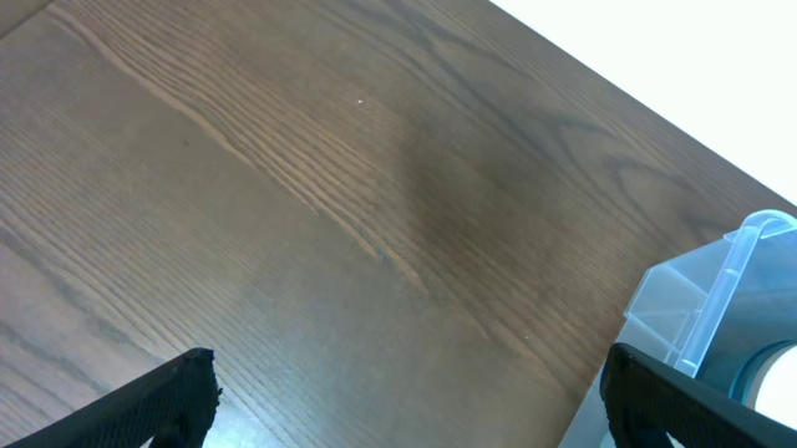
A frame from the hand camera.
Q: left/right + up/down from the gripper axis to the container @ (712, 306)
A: Right by 8.8 inches and down by 4.2 inches.
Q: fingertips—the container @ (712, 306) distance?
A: ~11.6 inches.
